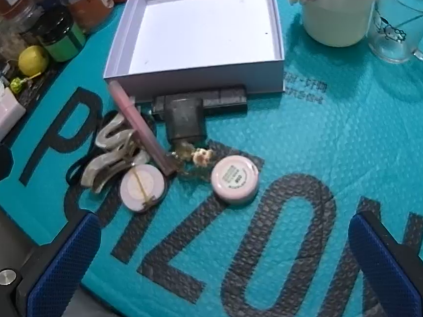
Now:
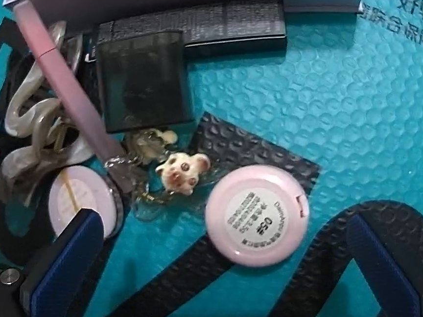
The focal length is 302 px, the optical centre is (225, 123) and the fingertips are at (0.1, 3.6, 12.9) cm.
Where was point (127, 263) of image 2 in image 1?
[166, 215]
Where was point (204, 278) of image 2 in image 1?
[210, 217]
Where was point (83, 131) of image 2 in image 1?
[147, 147]
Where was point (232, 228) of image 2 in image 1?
[224, 181]
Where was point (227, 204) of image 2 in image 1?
[221, 171]
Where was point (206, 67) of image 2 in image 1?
[210, 118]
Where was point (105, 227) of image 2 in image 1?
[158, 193]
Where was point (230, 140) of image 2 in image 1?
[221, 150]
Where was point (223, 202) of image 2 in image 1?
[219, 170]
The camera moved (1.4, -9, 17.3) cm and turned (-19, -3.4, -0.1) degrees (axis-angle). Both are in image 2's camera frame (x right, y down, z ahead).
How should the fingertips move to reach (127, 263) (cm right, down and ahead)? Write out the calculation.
In image 1: (166, 215)
Lens distortion: large, but it mostly cancels out here
Without the rotation = (166, 215) rotated by (19, 3.4, 0.1) degrees = (187, 112)
Parallax in y = 112 - 263 = -151 px
Pixels from centre = 112 - 123 = -11 px
Depth = (focal length * move down - pixels from centre * move ahead) / parallax = (302 * (-9) - (-11) * 17.3) / (-151) = (-2718 - (-190.3)) / (-151) = -2527.7 / (-151) = 16.7 cm
Right of the camera ~ -6.1 cm
Down from the camera ~ 8.7 cm
From the fingertips = (right, down, depth) - fingertips = (-6.1, 8.7, 16.7) - (0.1, 3.6, 12.9) = (-6.2, 5.1, 3.8) cm
Is that point where the fingertips would close? no
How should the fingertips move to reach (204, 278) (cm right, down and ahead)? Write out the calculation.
In image 1: (210, 217)
Lens distortion: large, but it mostly cancels out here
Without the rotation = (210, 217) rotated by (19, 3.4, 0.1) degrees = (228, 114)
Parallax in y = 114 - 278 = -164 px
Pixels from centre = 114 - 123 = -9 px
Depth = (focal length * move down - pixels from centre * move ahead) / parallax = (302 * (-9) - (-9) * 17.3) / (-164) = (-2718 - (-155.7)) / (-164) = -2562.3 / (-164) = 15.6 cm
Right of the camera ~ -1.2 cm
Down from the camera ~ 8.9 cm
From the fingertips = (right, down, depth) - fingertips = (-1.2, 8.9, 15.6) - (0.1, 3.6, 12.9) = (-1.3, 5.3, 2.7) cm
Is that point where the fingertips would close? no
